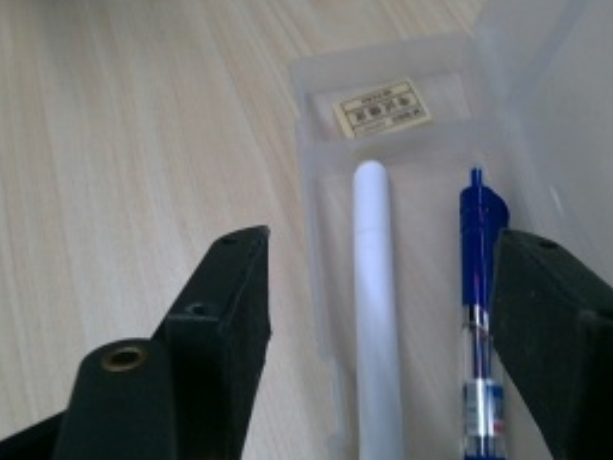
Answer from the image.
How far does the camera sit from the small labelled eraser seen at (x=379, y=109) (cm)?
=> 20.8 cm.
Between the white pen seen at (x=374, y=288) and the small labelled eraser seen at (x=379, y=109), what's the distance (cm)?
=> 8.0 cm.
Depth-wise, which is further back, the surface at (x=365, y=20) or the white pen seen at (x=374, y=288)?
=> The surface at (x=365, y=20).
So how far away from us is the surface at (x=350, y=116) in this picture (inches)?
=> 8.2 in.
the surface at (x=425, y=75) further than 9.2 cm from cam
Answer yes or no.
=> Yes.
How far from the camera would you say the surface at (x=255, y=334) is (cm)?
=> 9.0 cm.
